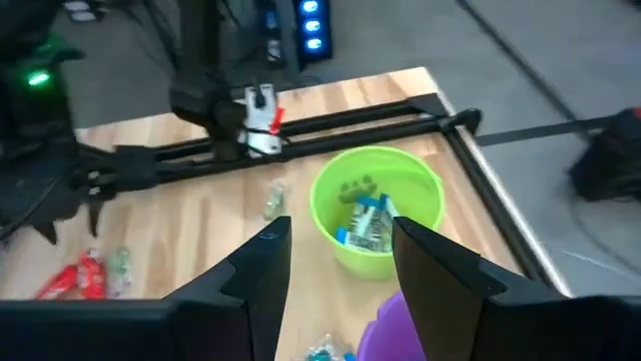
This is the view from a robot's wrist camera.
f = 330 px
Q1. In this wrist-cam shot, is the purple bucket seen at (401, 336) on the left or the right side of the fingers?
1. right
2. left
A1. 1

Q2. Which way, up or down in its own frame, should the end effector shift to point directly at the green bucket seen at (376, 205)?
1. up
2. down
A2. 2

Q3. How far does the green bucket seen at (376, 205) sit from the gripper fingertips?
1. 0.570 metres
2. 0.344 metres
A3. 2

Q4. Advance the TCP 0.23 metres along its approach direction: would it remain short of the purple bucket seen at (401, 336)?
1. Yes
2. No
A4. 2

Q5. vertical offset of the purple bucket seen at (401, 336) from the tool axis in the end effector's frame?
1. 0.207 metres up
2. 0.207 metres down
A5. 2

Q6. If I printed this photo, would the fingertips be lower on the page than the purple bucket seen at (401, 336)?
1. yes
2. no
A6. 2

